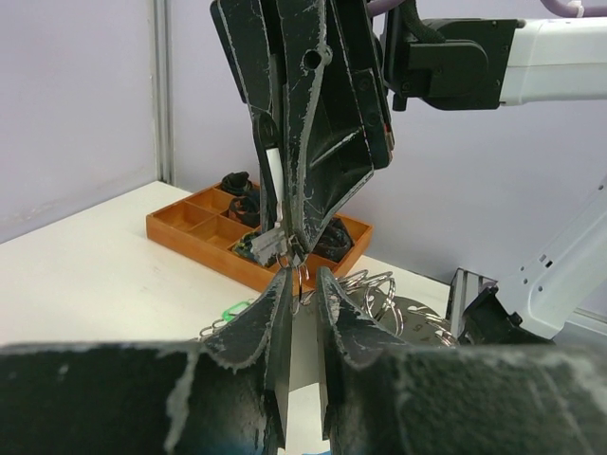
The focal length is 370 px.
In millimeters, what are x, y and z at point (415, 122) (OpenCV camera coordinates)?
(194, -190, 672)

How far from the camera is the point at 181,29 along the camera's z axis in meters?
0.774

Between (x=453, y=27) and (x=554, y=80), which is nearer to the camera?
(x=453, y=27)

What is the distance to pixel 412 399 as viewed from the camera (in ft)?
0.101

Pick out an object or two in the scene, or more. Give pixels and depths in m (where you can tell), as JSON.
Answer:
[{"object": "small silver key", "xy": [270, 245], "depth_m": 0.122}, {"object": "keyring", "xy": [300, 278]}]

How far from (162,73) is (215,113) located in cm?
14.6

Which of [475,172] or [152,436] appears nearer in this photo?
[152,436]

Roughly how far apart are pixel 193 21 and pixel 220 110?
18.2cm

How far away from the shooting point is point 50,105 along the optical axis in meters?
0.634

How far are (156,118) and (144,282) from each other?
0.455 m

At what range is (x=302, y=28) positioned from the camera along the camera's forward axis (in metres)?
0.155

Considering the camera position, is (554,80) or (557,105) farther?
(557,105)

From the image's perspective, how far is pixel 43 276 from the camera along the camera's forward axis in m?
0.554

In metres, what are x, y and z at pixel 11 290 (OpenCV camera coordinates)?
(-0.423, 0.090, 0.520)

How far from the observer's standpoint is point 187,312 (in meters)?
0.537

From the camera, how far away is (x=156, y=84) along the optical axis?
824mm

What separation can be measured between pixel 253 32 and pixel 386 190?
23.93 inches

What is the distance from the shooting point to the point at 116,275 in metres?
0.581
